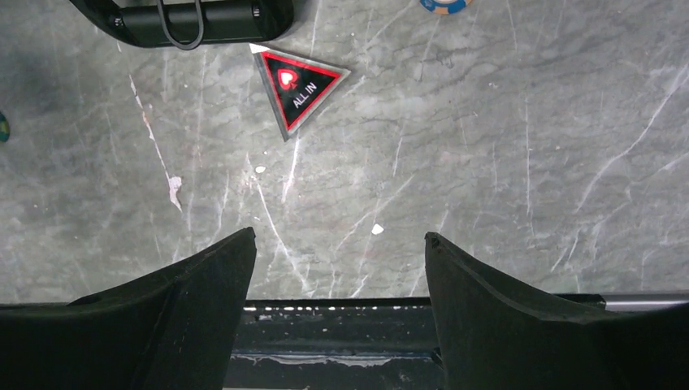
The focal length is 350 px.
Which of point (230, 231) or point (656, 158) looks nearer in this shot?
point (656, 158)

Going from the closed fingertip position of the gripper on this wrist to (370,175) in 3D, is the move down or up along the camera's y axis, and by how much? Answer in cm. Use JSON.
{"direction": "up", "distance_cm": 3.2}

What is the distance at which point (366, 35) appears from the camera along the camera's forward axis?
230mm

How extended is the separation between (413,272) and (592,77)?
193 mm

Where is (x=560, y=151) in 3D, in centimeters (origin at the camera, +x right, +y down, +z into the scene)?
(14.6, -2.9, 24.5)

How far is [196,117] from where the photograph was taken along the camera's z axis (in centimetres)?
27.0

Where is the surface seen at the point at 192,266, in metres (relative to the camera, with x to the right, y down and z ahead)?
(-0.045, 0.021, 0.099)

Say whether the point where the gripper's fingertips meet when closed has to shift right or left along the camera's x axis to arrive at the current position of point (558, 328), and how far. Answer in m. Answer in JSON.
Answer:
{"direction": "right", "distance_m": 0.037}

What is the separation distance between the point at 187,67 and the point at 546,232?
0.30m

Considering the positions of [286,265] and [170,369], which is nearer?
[170,369]

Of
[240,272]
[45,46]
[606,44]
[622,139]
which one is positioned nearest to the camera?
[240,272]

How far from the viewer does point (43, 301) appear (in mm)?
390

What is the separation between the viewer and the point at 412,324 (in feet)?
1.08

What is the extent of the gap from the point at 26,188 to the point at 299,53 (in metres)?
0.29

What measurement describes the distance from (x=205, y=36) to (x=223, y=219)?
0.494 feet

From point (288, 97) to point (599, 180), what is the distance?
0.751 ft

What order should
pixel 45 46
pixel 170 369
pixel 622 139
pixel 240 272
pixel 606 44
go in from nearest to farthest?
pixel 170 369, pixel 240 272, pixel 606 44, pixel 622 139, pixel 45 46

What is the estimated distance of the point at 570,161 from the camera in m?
0.25

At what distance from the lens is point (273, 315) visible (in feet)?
1.14

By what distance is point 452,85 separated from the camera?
23.6cm

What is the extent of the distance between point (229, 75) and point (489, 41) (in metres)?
0.18

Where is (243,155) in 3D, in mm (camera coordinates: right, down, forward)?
(-85, -30, 279)

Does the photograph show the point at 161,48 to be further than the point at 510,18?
Yes

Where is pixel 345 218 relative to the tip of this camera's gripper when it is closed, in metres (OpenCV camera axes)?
(0.001, 0.002, 0.142)

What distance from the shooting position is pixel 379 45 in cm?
23.2

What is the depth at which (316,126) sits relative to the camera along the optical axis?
261 millimetres

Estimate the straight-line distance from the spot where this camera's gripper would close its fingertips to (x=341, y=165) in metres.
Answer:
0.13
